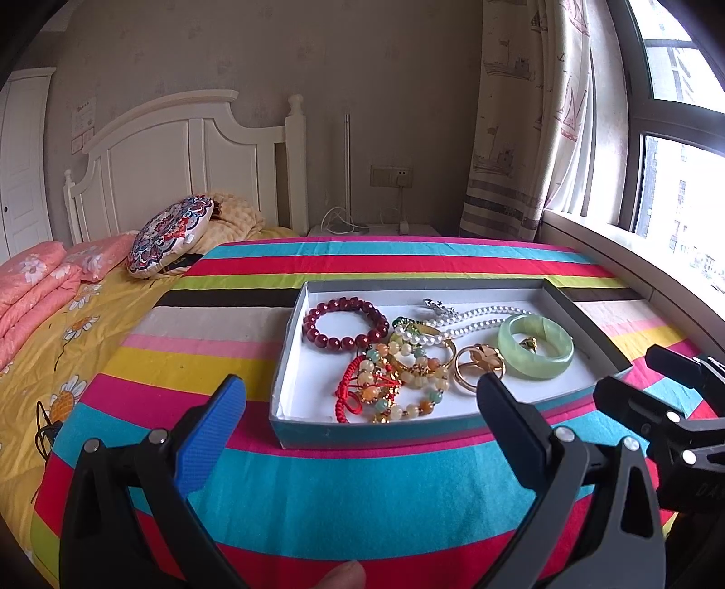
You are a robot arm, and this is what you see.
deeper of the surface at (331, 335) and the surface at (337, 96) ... surface at (337, 96)
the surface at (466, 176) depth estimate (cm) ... 107
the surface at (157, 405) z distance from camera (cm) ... 17
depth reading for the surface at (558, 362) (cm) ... 19
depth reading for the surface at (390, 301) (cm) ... 30
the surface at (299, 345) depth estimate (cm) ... 24
